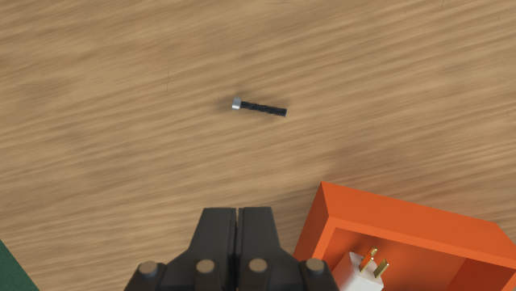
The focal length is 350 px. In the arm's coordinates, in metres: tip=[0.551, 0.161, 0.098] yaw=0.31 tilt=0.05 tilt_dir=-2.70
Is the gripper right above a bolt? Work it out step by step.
Bolt: at (256, 107)
Where the gripper would land: (255, 118)
Offset right in the picture ≈ 0.002 m
Offset up in the picture ≈ 0.010 m
Picture right, in the arm's axes = (cos(yaw), sin(yaw)) = (cos(0.31), sin(0.31)) = (0.952, 0.305)
Picture up, in the arm's axes = (-sin(yaw), cos(yaw)) = (-0.305, 0.952)
Move = offset right × picture right + offset up × picture up = 0.002 × (0.952, 0.305) + 0.010 × (-0.305, 0.952) = (-0.001, 0.010) m
New position = tip + move = (0.551, 0.161) + (-0.001, 0.010) = (0.550, 0.171) m
Distance to move = √((-0.001)² + 0.010²) = 0.010 m
Lined up (within 0.02 m)? 0.010 < 0.02, so yes
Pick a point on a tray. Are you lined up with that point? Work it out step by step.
Tray: at (412, 230)
Where the gripper would land: (255, 118)
Offset right in the picture ≈ 0.100 m
Offset up in the picture ≈ -0.061 m
Picture right, in the arm's axes = (cos(yaw), sin(yaw)) = (cos(0.31), sin(0.31)) = (0.952, 0.305)
Picture up, in the arm's axes = (-sin(yaw), cos(yaw)) = (-0.305, 0.952)
Move = offset right × picture right + offset up × picture up = 0.100 × (0.952, 0.305) + (-0.061) × (-0.305, 0.952) = (0.114, -0.028) m
New position = tip + move = (0.551, 0.161) + (0.114, -0.028) = (0.665, 0.133) m
Distance to move = √(0.114² + (-0.028)²) = 0.117 m
Lined up (within 0.02 m)? 0.117 ≥ 0.02, so no
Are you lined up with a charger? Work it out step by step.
Charger: at (358, 272)
Where the gripper would land: (255, 118)
Offset right in the picture ≈ 0.074 m
Offset up in the picture ≈ -0.108 m
Picture right, in the arm's axes = (cos(yaw), sin(yaw)) = (cos(0.31), sin(0.31)) = (0.952, 0.305)
Picture up, in the arm's axes = (-sin(yaw), cos(yaw)) = (-0.305, 0.952)
Move = offset right × picture right + offset up × picture up = 0.074 × (0.952, 0.305) + (-0.108) × (-0.305, 0.952) = (0.103, -0.080) m
New position = tip + move = (0.551, 0.161) + (0.103, -0.080) = (0.654, 0.081) m
Distance to move = √(0.103² + (-0.080)²) = 0.130 m
Lined up (within 0.02 m)? 0.130 ≥ 0.02, so no
